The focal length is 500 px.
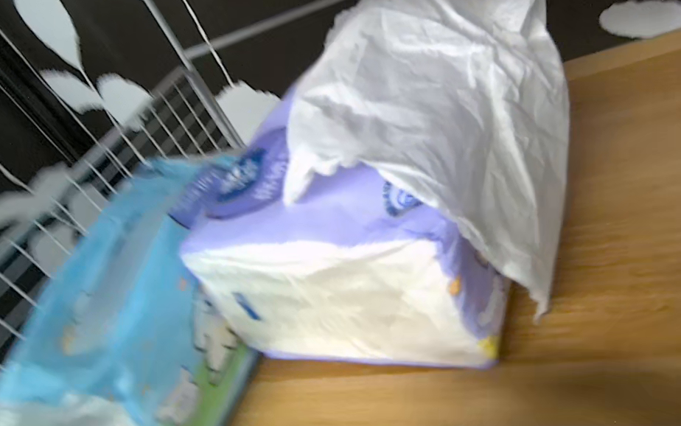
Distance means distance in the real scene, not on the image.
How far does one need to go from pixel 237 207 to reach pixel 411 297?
6.4cm

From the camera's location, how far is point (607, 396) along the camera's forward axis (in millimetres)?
124

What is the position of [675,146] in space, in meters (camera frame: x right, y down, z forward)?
(0.126, -0.023, 0.169)

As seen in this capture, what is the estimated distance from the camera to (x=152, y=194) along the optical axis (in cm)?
24.4

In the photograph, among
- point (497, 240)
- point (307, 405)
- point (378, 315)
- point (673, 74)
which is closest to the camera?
point (497, 240)

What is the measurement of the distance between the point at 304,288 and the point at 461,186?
57mm

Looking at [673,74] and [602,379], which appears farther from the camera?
[673,74]

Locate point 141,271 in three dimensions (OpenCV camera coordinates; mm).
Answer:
(-73, 20, 201)

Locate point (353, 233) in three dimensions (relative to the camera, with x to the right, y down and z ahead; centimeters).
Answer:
(0.4, 0.5, 13.2)

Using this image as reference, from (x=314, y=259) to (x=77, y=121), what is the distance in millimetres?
667

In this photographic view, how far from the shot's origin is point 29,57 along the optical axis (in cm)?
65.0

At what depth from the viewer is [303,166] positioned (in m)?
0.139

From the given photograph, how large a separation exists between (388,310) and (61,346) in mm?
117

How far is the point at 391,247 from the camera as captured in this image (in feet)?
0.413

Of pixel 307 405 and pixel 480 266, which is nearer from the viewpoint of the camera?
pixel 480 266

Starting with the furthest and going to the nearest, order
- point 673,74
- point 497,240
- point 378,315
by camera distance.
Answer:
point 673,74
point 378,315
point 497,240

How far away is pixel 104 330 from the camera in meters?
0.184

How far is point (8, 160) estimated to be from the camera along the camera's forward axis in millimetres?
671

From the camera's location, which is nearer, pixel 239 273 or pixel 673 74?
pixel 239 273

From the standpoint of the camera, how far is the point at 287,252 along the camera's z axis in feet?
0.470

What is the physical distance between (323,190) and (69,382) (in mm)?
100

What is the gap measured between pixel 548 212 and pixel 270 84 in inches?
15.99

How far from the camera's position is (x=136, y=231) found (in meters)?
0.225
